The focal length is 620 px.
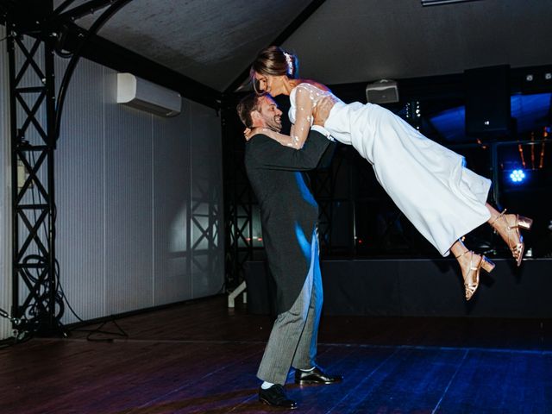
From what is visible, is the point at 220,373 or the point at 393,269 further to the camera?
the point at 393,269

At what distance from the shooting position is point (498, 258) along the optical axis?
6.54m

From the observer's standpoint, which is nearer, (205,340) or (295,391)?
(295,391)

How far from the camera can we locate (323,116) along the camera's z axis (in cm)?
293

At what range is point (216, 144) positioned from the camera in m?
10.0

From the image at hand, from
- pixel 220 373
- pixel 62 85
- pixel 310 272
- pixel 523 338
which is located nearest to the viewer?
pixel 310 272

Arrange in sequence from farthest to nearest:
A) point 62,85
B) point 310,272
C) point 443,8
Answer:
1. point 443,8
2. point 62,85
3. point 310,272

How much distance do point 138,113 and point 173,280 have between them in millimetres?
2321

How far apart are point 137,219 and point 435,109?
20.5ft

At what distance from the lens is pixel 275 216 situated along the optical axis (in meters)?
2.93

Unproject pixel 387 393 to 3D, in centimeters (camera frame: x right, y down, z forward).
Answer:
(55, 92, 306)

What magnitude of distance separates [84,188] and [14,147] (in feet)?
3.63

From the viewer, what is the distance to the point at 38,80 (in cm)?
615

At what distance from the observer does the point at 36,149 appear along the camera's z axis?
580cm

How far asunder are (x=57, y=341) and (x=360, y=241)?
8528 mm

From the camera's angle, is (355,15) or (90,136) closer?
(90,136)

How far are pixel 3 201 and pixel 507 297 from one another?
193 inches

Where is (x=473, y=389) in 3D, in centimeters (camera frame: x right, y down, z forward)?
(98, 91, 310)

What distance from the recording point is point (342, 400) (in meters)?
2.93

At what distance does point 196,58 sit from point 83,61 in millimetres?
1871

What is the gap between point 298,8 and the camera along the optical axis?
8.23 meters

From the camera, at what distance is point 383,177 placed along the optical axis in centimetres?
294

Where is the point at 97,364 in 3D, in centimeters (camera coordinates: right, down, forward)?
(-121, 107, 421)
